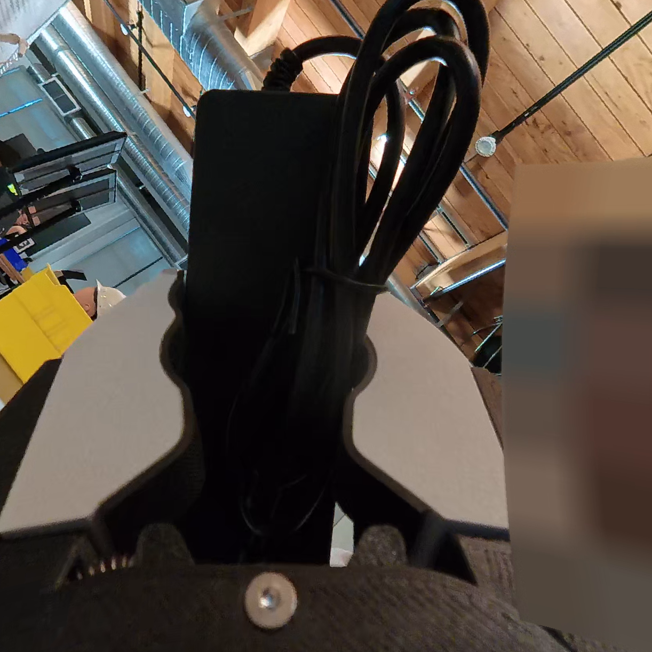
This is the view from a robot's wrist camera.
I'd like to know the distance between the black power adapter near (259, 250) and the yellow bin near (31, 322). In millimeters, please. Roughly is fine. Use a full sentence. -> distance from the black power adapter near (259, 250) to the yellow bin near (31, 322) is roughly 500mm
How far is the yellow bin near (31, 322) from me, looking through this camera? In millimeters, please. Roughly is fine. Use a full sentence. -> The z-distance from the camera to the yellow bin near (31, 322) is 480mm.
What's the range from the camera to the black power adapter near (259, 250)? In millimeters, please. Roughly is fine. Use a full sentence. -> Looking through the camera, the black power adapter near (259, 250) is about 110mm away.
Find the distance between the point at (437, 370) and the camera. In millimeters, please. Roughly is fine. Use a full sentence. -> In this image, the depth of the point at (437, 370) is roughly 92mm.
So how far away from us is the point at (288, 510) in this picture? In millimeters, please. Roughly is fine. Use a full sentence. -> The camera sees the point at (288, 510) at a depth of 118mm.
For the point at (213, 259) and the point at (54, 340), which is farther from the camera? Use a full sentence. -> Of the pair the point at (213, 259) and the point at (54, 340), the one farther out is the point at (54, 340).
How far is the point at (192, 49) from where the picture was taken? In millimeters, please. Roughly is fine. Use a full sentence. -> From where the picture was taken, the point at (192, 49) is about 2945mm away.
